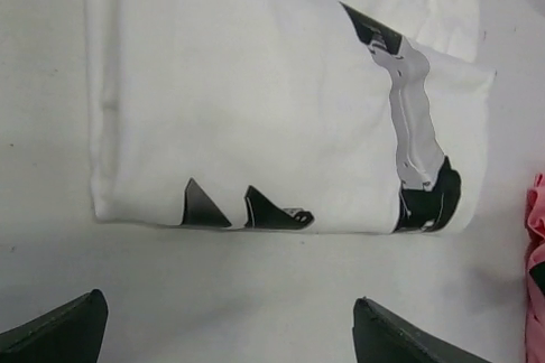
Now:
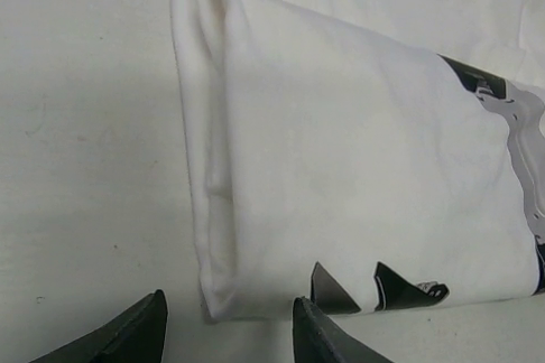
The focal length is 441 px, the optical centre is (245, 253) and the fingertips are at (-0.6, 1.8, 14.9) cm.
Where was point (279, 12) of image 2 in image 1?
out of view
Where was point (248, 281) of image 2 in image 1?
[126, 189]
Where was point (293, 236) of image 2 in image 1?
[170, 154]
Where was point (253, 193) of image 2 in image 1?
[137, 111]
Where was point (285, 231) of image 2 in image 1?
[163, 148]
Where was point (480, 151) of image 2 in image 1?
[361, 100]
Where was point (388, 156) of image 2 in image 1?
[271, 92]
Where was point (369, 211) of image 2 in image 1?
[246, 140]
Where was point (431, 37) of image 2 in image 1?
out of view
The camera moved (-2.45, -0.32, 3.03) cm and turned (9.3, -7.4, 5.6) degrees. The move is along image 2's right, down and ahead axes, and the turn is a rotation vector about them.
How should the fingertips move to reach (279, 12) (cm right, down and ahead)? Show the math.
Match in image 1: out of view, so can't triangulate
Estimated depth ≈ 14.5 cm
Right of the camera = (x − centre x) × depth / focal length = (279 − 245) × 14.5 / 441 = 1.1 cm
Down from the camera = (y − centre y) × depth / focal length = (12 − 253) × 14.5 / 441 = -7.9 cm
Offset = (right, down, depth) − fingertips = (1.1, -7.9, 14.5) − (-0.6, 1.8, 14.9) = (1.7, -9.7, -0.4) cm
Between the fingers? no
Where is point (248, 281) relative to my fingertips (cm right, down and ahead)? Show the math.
Match in image 1: (126, 189)
Lens distortion: small
With the camera's turn undone = (126, 189) rotated by (-9.3, 7.4, -5.6) degrees = (184, 270)
Disparity in x = 184 − 248 = -64 px
Pixels from centre = 184 − 245 = -61 px
Depth = (focal length × move right − pixels from centre × move ahead) / disparity = (441 × (-2.45) − (-61) × 3.03) / (-64) = (-1080.45 − (-184.83)) / (-64) = -895.62 / (-64) = 14.0 cm
Right of the camera = (x − centre x) × depth / focal length = (248 − 245) × 14.0 / 441 = 0.1 cm
Down from the camera = (y − centre y) × depth / focal length = (281 − 253) × 14.0 / 441 = 0.9 cm
Offset = (right, down, depth) − fingertips = (0.1, 0.9, 14.0) − (-0.6, 1.8, 14.9) = (0.7, -0.9, -0.9) cm
Between the fingers? maybe
